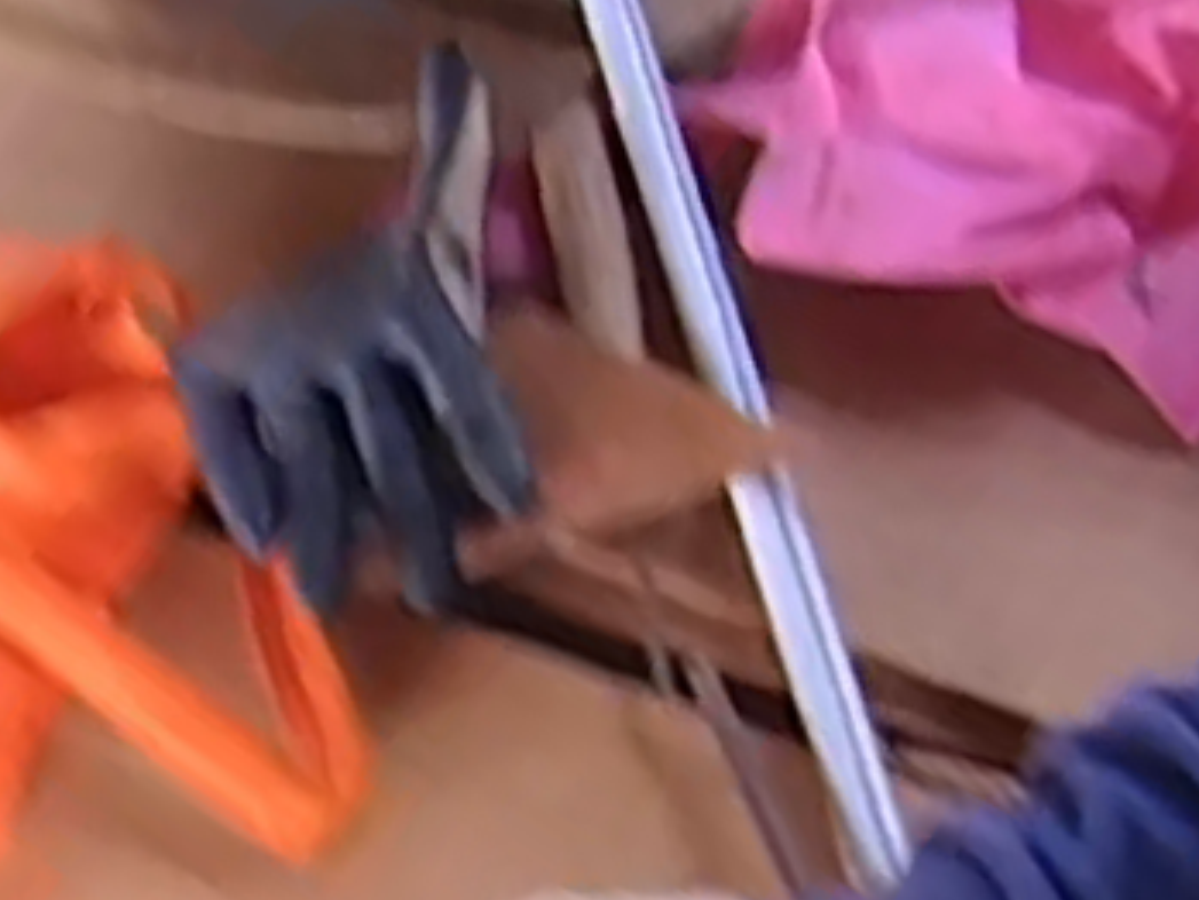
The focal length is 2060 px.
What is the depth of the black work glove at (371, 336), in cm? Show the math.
Edges: (434, 51), (491, 529)
Actual span: about 16.1 cm
Apparent span = sqrt((491 - 434)^2 + (529 - 51)^2) = 481 px
Depth = focal length * actual span / apparent span = 2060 * 16.1 / 481 = 69.0 cm
